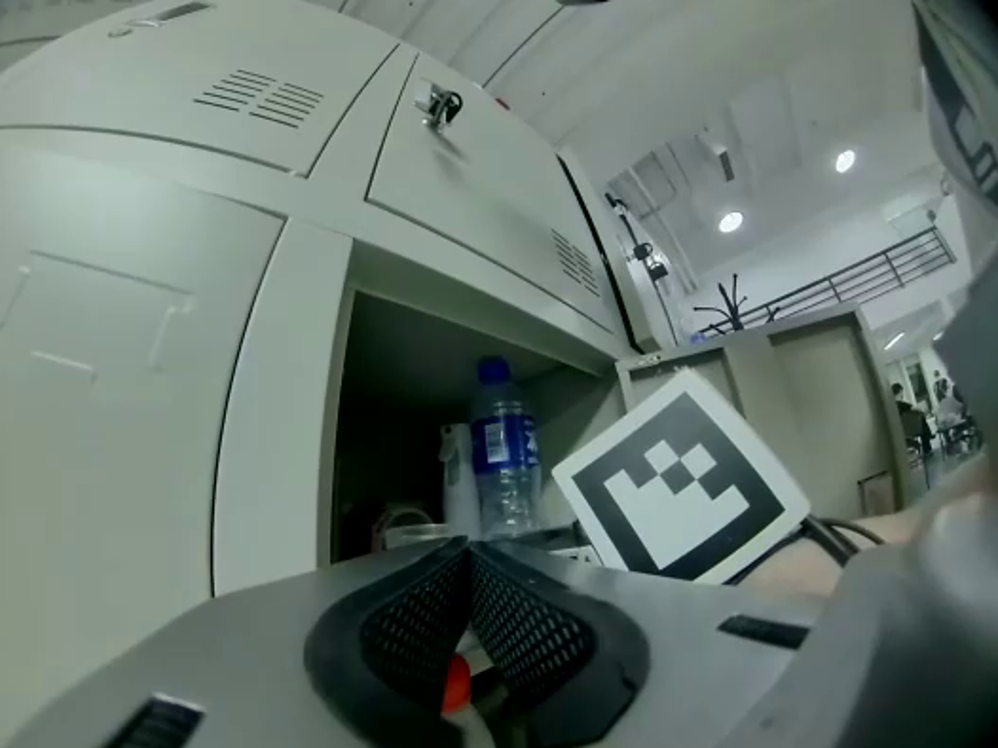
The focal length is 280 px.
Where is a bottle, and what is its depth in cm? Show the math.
Position in the image: (501, 424)
Edges: (472, 451), (536, 442)
Apparent size = √((536 − 472)² + (451 − 442)²) = 65 px
Actual size ≈ 5.7 cm
Distance = focal length × actual size ÷ apparent size = 280 × 5.7 ÷ 65 = 24.6 cm
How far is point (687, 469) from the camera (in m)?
0.077
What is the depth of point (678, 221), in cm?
363.0
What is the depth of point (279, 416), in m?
0.078
